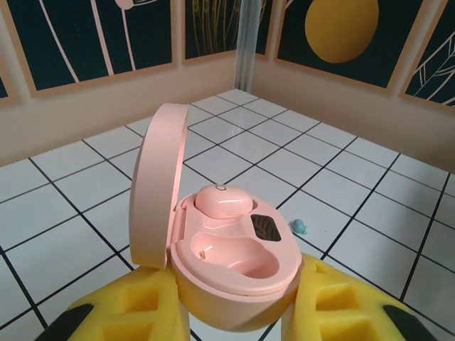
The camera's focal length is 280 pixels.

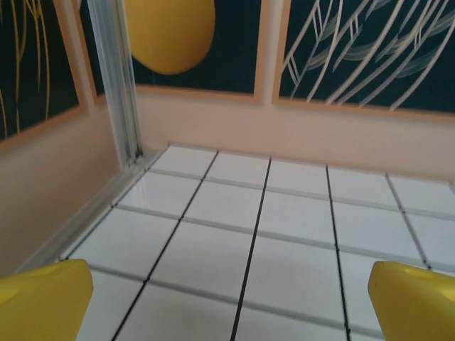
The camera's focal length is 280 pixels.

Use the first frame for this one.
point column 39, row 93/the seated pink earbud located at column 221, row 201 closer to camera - The seated pink earbud located at column 221, row 201.
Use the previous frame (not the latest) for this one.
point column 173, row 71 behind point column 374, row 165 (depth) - 11.3 cm.
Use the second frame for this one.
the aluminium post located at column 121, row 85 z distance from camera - 49.3 cm.
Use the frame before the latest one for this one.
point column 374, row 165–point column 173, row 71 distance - 51.6 cm.
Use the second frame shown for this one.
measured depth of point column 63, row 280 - 8.1 cm.
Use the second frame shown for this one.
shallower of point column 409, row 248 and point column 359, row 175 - Point column 409, row 248.
